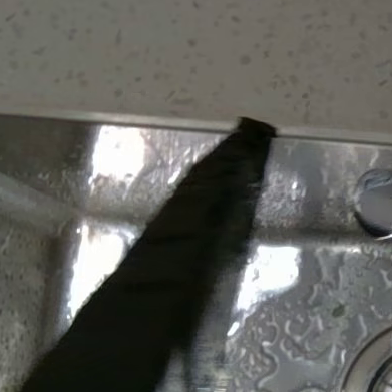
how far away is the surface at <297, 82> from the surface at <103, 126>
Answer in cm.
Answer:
It's about 6.6 cm.
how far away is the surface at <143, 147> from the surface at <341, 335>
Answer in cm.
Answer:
It's about 20.7 cm.
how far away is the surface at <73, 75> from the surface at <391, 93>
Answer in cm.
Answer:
It's about 10.3 cm.
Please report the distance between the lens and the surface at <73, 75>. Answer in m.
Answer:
Estimated at 0.228 m.
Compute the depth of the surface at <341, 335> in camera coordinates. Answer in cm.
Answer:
Around 39.4 cm.
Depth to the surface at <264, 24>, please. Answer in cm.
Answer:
Its depth is about 21.3 cm.
